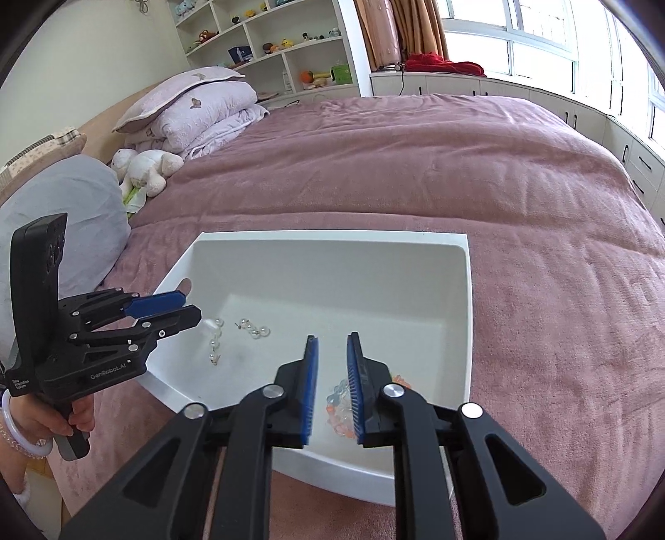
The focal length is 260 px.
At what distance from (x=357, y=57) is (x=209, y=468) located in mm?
1593

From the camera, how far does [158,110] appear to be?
686mm

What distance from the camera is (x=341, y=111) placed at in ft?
2.878

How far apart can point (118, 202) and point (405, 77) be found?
5.383 ft

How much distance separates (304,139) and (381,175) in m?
0.303

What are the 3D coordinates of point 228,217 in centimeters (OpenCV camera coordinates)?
(-20.7, -11.9, 47.2)

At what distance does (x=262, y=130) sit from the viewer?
3.194 ft

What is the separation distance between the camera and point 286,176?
1.604 feet

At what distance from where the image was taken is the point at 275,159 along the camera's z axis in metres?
0.566

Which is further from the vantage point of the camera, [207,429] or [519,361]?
[519,361]

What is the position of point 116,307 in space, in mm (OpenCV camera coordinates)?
(-186, 26, 160)

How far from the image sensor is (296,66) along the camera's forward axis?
1.102 m

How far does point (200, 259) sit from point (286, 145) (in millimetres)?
448

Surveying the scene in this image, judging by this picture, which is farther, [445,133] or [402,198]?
[445,133]

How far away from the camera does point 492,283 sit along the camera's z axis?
24.2cm

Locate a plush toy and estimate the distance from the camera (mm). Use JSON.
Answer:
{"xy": [144, 168], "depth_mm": 719}

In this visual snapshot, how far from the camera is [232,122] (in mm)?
1006

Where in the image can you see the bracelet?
[339, 399]

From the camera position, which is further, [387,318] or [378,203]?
[378,203]

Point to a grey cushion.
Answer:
(71, 224)
